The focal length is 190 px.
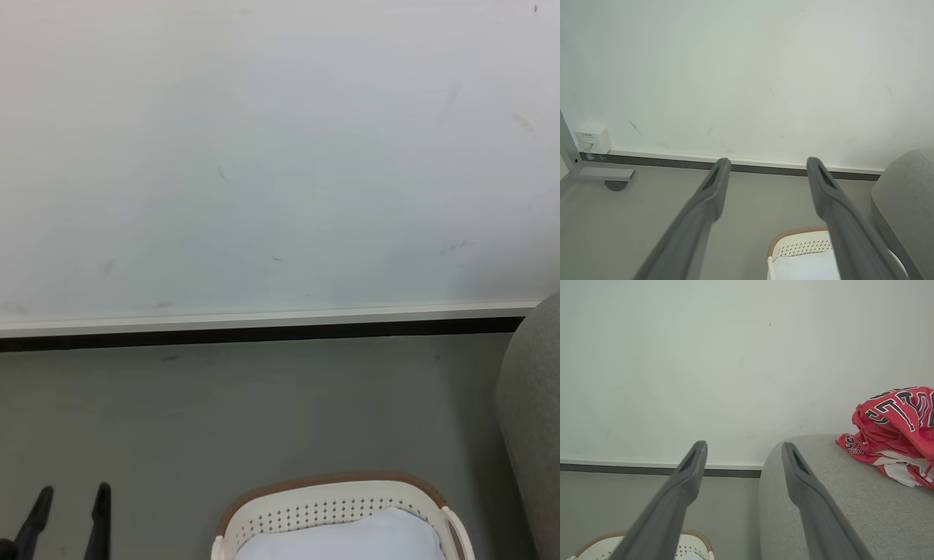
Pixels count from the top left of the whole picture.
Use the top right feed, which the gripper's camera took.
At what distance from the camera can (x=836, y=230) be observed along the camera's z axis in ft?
0.219

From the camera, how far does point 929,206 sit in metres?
0.428

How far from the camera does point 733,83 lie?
2.151 ft

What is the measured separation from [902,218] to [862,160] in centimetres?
37.0

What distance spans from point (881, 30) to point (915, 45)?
0.145 meters

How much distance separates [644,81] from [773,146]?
20.23 inches

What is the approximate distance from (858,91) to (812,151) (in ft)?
0.960

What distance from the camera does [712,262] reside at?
0.518m

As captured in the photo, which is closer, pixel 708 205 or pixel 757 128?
pixel 708 205

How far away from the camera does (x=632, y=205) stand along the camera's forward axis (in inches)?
25.88

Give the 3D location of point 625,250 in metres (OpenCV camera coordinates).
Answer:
(-0.336, 0.306, 0.529)

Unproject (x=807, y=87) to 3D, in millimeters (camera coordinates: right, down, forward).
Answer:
(213, -184, 660)

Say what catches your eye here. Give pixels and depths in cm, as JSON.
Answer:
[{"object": "white socket box", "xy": [592, 140], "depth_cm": 71.1}]

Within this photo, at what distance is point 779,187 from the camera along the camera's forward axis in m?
0.794

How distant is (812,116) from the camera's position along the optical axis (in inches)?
28.29

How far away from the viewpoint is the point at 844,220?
0.065m

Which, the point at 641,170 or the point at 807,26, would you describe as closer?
the point at 807,26

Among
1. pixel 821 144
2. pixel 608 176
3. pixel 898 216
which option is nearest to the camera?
pixel 898 216
